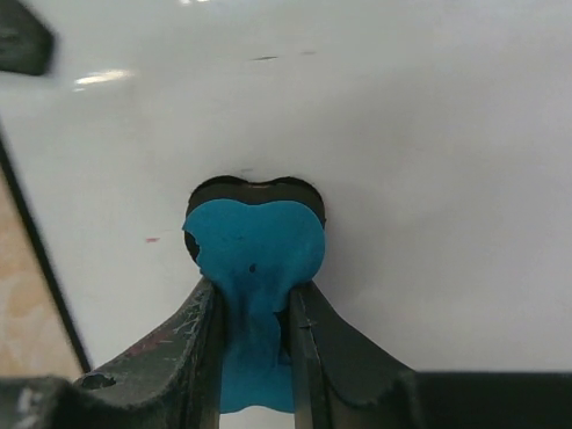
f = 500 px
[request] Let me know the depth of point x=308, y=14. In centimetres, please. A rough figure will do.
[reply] 12 cm
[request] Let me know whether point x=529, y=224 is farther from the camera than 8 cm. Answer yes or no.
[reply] Yes
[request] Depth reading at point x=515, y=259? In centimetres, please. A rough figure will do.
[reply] 14 cm
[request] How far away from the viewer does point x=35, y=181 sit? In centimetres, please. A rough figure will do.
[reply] 16 cm
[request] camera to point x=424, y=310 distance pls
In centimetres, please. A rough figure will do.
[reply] 15 cm
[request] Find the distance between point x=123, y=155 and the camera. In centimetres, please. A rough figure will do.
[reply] 15 cm
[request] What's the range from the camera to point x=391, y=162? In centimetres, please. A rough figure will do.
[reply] 13 cm
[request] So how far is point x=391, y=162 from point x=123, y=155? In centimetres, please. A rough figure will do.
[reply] 8 cm
